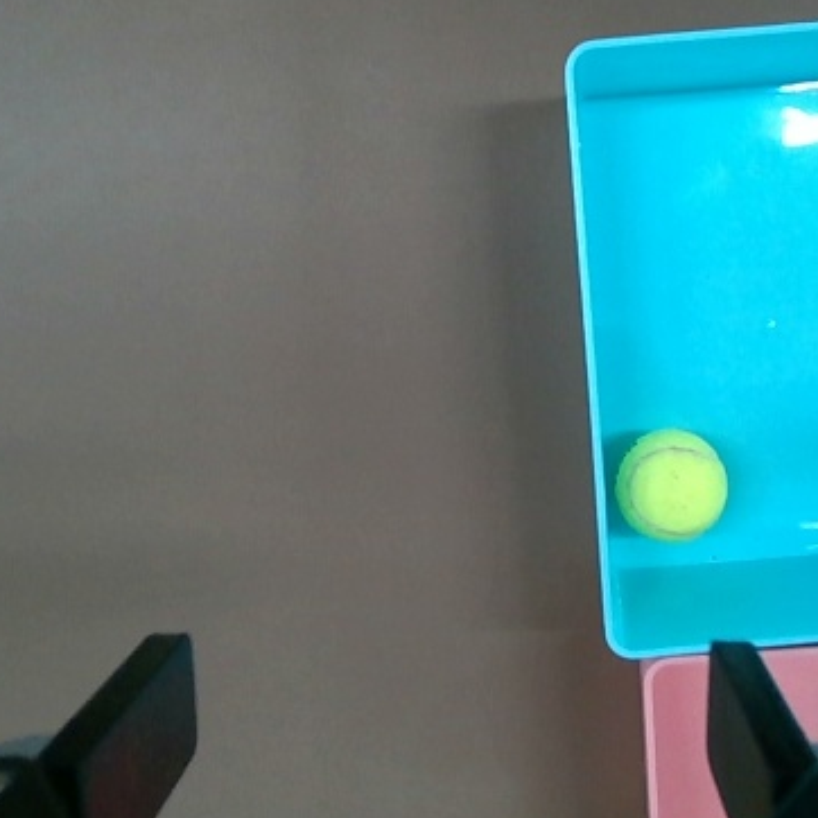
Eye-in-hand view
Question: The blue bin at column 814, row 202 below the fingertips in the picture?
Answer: No.

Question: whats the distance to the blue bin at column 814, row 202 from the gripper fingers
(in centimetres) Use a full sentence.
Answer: The gap from the gripper tips to the blue bin is around 43.6 cm.

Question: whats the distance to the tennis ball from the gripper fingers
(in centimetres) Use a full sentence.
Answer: The gap from the gripper tips to the tennis ball is around 34.5 cm.

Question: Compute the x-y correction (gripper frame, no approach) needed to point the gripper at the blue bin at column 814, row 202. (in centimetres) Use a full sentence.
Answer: Move the gripper 19.5 cm to the right and 10.2 cm up.

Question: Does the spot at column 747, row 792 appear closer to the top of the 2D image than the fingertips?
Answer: No.

